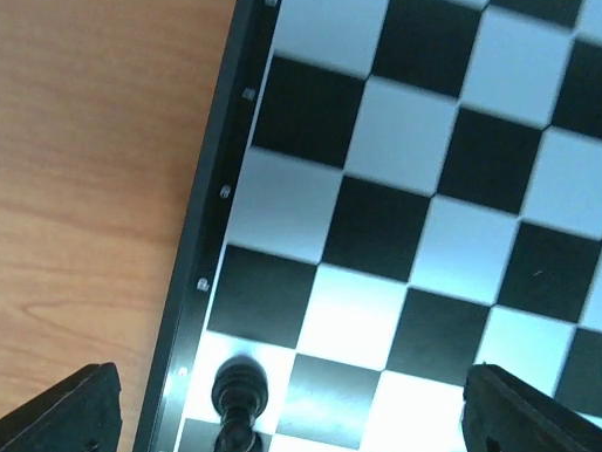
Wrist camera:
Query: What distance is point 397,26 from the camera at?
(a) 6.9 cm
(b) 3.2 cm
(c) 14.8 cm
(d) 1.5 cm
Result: (c) 14.8 cm
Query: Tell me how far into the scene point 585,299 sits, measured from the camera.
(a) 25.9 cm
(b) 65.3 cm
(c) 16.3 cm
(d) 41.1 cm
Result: (c) 16.3 cm
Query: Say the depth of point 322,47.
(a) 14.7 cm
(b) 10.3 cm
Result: (a) 14.7 cm
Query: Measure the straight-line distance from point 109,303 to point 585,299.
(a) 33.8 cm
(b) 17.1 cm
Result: (b) 17.1 cm
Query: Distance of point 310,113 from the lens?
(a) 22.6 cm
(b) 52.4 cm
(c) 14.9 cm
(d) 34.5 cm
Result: (c) 14.9 cm
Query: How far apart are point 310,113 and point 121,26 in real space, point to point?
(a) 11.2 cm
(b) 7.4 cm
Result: (b) 7.4 cm
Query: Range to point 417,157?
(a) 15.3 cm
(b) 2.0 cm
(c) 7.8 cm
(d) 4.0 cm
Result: (a) 15.3 cm
